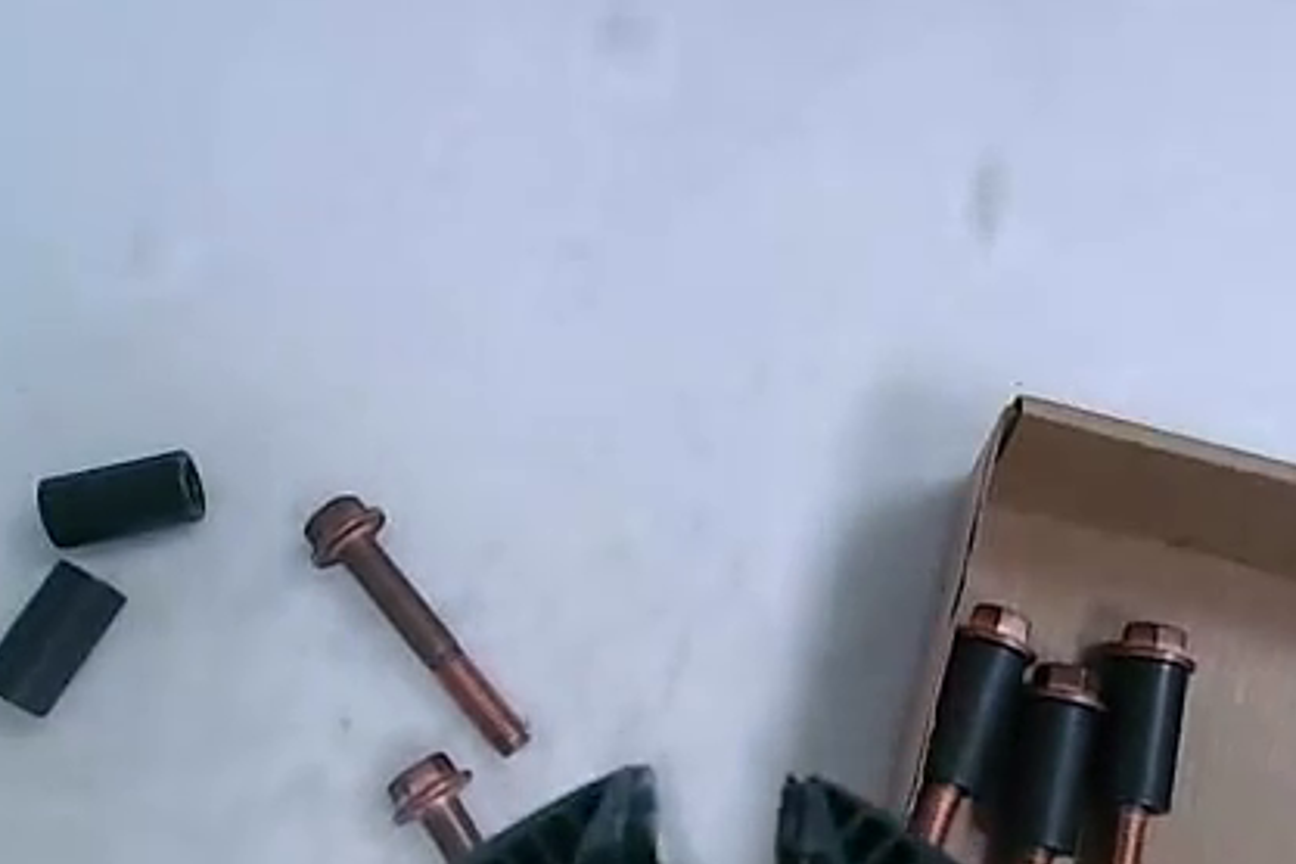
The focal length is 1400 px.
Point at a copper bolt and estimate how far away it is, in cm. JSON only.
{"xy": [340, 529], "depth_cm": 33.5}
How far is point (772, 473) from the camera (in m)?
0.356
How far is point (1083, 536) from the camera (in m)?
0.355
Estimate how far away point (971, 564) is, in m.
0.352
